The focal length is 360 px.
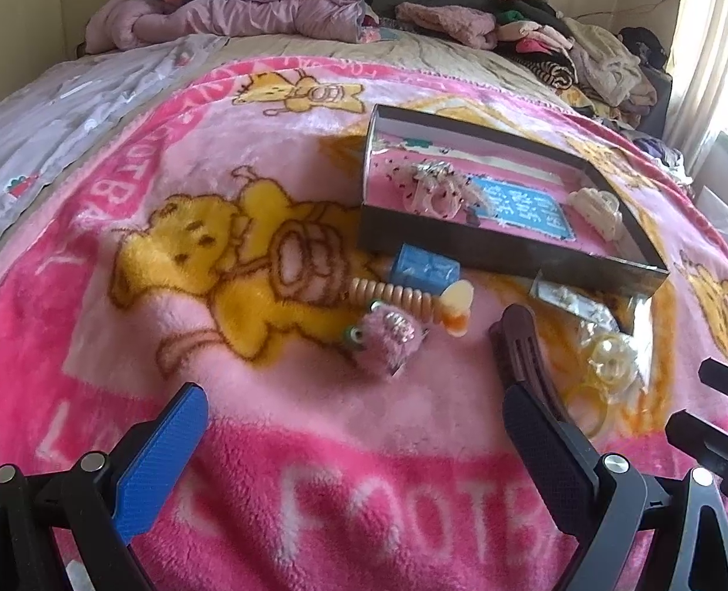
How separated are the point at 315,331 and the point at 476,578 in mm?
170

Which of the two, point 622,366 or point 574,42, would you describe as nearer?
point 622,366

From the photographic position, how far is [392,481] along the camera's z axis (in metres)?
0.165

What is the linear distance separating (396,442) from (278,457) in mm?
63

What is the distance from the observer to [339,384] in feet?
0.637

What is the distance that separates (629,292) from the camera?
0.900 feet

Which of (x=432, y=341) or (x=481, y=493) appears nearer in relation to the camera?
(x=481, y=493)

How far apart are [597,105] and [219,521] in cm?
200.4

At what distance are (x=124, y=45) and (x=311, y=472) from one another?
1.579 meters

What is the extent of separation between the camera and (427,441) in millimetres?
182

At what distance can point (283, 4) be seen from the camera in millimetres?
954

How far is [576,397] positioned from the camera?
19.8 cm

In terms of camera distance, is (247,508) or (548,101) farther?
(548,101)

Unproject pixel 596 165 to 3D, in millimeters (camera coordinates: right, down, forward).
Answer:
(415, -229, 517)

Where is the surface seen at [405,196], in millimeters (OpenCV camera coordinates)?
(35, -83, 297)

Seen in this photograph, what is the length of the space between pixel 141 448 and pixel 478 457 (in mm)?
168

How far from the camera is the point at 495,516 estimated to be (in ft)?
0.517

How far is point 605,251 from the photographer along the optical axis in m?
0.321

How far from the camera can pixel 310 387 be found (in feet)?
0.619

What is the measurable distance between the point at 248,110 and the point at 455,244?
0.355 m

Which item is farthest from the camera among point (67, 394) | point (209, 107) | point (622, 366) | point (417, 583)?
point (209, 107)

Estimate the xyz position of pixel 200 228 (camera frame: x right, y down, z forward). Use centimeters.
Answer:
(-12.5, -5.1, 25.4)

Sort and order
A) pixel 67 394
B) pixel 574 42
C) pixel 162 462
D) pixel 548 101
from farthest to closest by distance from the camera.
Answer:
1. pixel 574 42
2. pixel 548 101
3. pixel 67 394
4. pixel 162 462
